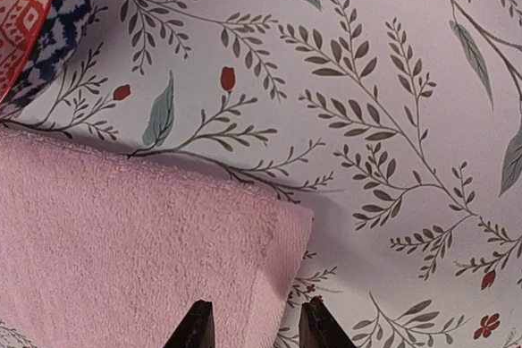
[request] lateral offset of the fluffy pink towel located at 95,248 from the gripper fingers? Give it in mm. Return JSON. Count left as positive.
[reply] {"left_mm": 78}
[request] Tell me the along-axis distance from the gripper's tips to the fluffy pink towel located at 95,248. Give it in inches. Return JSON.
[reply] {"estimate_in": 1.5}
